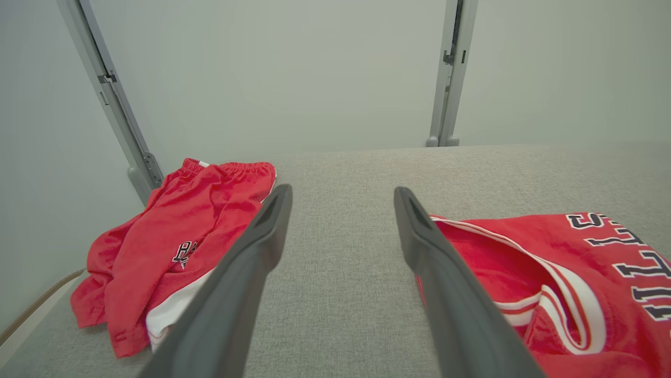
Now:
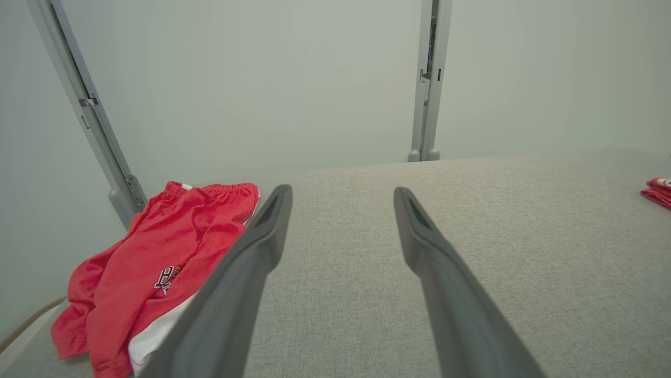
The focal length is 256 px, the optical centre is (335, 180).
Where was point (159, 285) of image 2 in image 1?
[177, 260]
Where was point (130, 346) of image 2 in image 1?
[147, 319]
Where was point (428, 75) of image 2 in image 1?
[451, 59]
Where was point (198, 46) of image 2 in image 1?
[215, 22]
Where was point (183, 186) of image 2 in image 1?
[200, 163]
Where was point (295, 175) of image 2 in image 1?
[312, 155]
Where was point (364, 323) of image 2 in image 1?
[384, 307]
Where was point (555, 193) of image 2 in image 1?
[587, 184]
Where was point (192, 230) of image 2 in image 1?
[209, 206]
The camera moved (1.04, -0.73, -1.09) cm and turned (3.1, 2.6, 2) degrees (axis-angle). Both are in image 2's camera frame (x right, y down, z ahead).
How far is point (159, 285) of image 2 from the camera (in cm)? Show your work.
In image 1: (177, 260)
Lens distortion: small
Without the rotation = (177, 260) rotated by (-3.1, -2.6, -2) degrees = (160, 284)
Shift in x = 160 − 159 = 1 px, too small to triangulate
Depth ≈ 22.8 cm
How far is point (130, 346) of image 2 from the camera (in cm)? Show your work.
In image 1: (147, 319)
Lens distortion: too large to triangulate
Depth ≈ 19.2 cm
